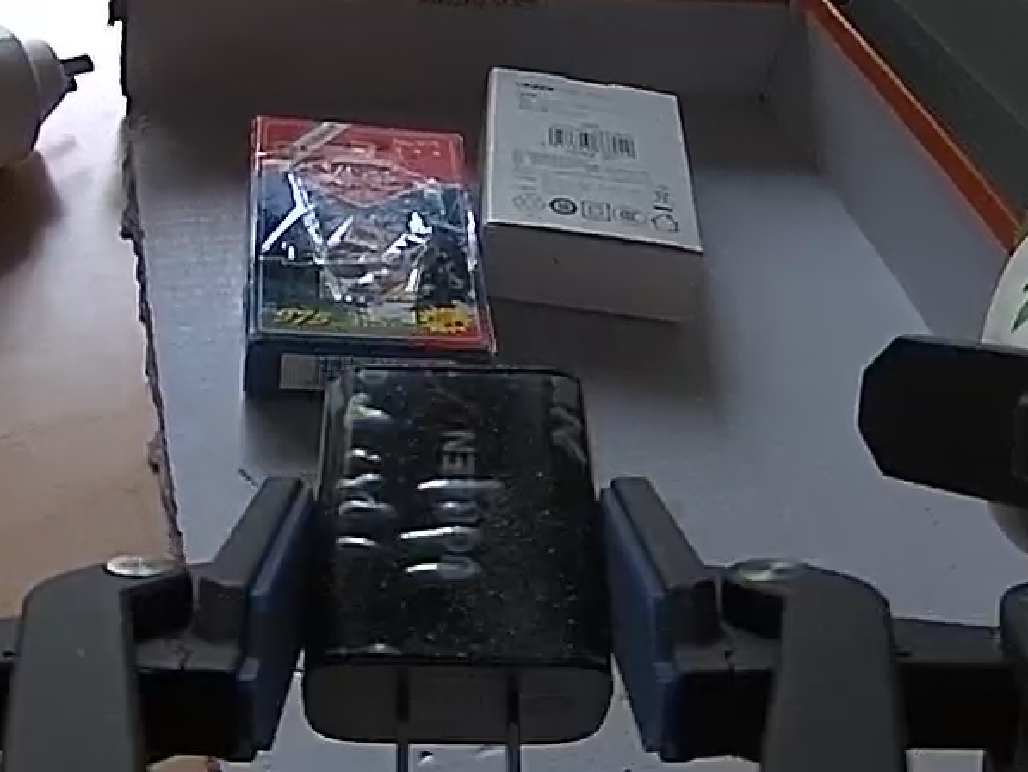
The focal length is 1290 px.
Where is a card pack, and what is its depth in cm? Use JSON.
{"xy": [360, 230], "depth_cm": 32.6}
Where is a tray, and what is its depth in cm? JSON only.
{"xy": [894, 109], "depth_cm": 38.1}
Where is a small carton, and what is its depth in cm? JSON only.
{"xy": [584, 186], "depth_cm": 34.3}
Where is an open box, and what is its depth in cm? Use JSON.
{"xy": [808, 402], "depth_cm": 33.2}
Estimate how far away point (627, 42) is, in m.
0.420
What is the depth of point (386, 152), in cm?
35.3
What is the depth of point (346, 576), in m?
0.130
